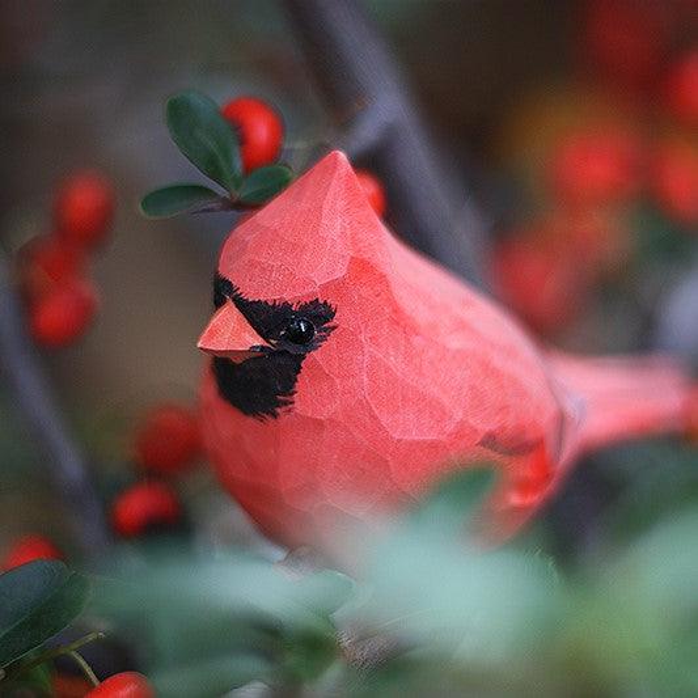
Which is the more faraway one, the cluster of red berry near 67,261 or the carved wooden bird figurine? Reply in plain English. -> Between the carved wooden bird figurine and the cluster of red berry near 67,261, the one that lies farther from the camera is the cluster of red berry.
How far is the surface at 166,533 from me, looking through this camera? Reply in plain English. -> From where the picture was taken, the surface at 166,533 is about 10 in away.
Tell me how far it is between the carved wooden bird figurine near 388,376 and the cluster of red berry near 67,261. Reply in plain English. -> The carved wooden bird figurine near 388,376 and the cluster of red berry near 67,261 are 3 in apart.
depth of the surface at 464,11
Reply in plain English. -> The z-distance from the camera to the surface at 464,11 is 14 in.
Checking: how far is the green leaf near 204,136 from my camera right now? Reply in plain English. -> The green leaf near 204,136 appears at a camera distance of 8 in.
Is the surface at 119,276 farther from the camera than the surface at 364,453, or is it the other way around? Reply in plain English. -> Looking at the surface at 119,276 and the surface at 364,453, the one further back is the surface at 119,276.
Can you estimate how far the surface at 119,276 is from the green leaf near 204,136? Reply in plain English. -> Going straight from the green leaf near 204,136 to the surface at 119,276 covers 6 in.
